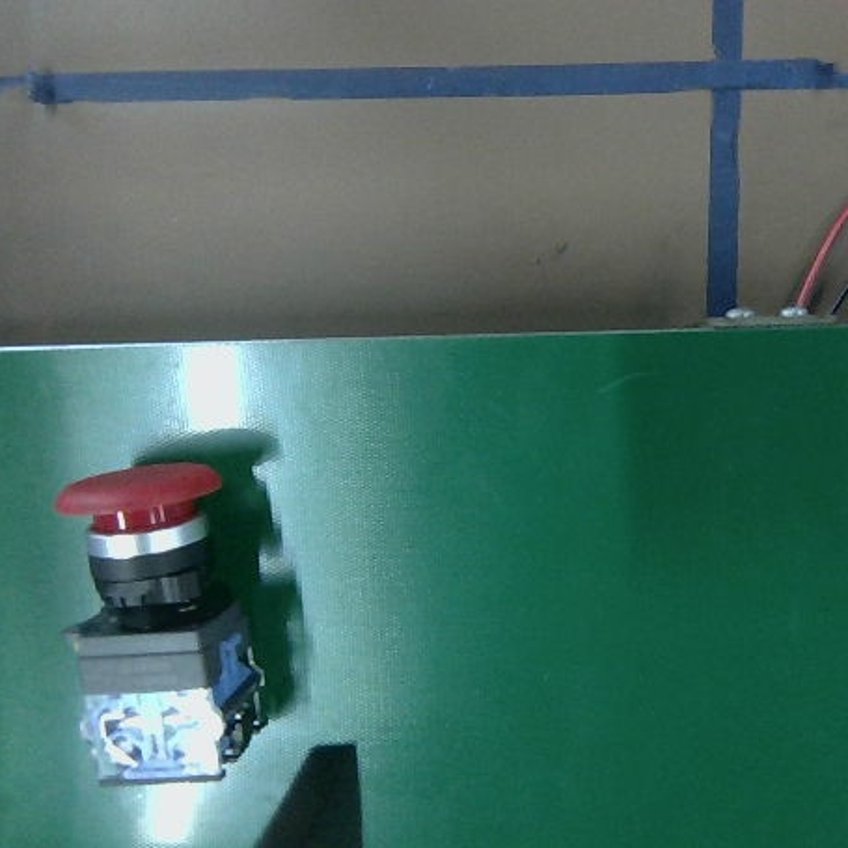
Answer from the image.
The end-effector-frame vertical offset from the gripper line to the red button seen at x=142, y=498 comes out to 38 millimeters up.
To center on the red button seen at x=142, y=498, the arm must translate left.
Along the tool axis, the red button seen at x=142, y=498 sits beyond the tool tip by 65 millimeters.
